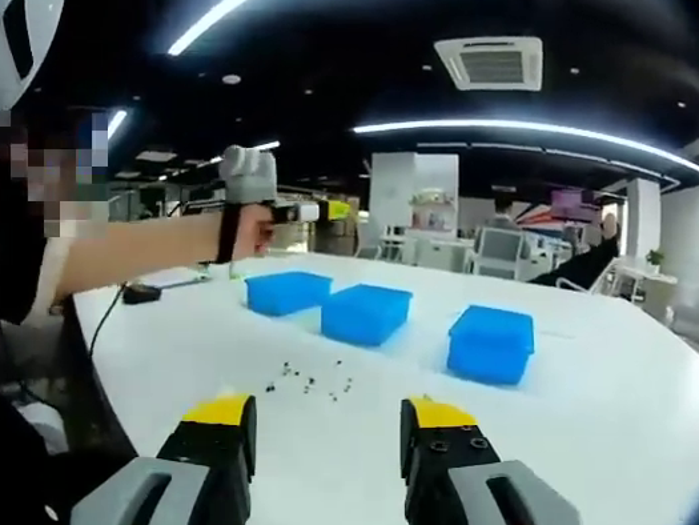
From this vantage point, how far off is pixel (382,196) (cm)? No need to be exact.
458 centimetres
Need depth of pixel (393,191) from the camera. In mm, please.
4522 millimetres
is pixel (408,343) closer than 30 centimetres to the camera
nope
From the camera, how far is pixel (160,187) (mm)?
4110 millimetres
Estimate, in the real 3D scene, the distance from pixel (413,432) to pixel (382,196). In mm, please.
4675 millimetres
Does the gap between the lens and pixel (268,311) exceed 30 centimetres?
yep
